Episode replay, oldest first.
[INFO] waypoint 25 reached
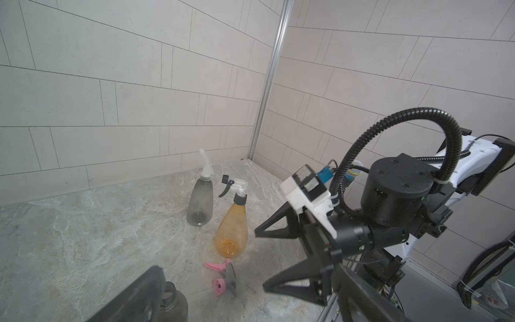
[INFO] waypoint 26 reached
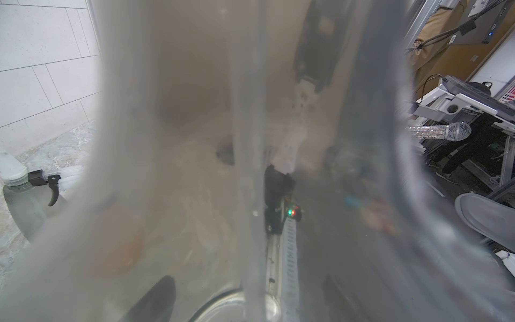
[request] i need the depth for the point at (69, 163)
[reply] Somewhere near 514 millimeters.
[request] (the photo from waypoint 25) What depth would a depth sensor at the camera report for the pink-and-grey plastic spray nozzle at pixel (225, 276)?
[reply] Its depth is about 442 millimeters.
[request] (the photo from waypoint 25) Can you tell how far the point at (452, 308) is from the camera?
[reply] The point at (452, 308) sits about 540 millimeters away.
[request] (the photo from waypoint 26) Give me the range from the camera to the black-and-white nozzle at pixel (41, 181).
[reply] 294 millimeters or so.
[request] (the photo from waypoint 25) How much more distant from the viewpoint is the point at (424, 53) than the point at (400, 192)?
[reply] 384 millimeters farther.
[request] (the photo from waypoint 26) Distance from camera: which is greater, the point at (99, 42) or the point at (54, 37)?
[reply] The point at (99, 42), I'd say.
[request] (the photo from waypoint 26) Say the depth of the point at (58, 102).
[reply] That's 599 millimeters.
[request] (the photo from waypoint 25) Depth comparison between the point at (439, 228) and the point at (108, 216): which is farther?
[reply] The point at (108, 216), I'd say.
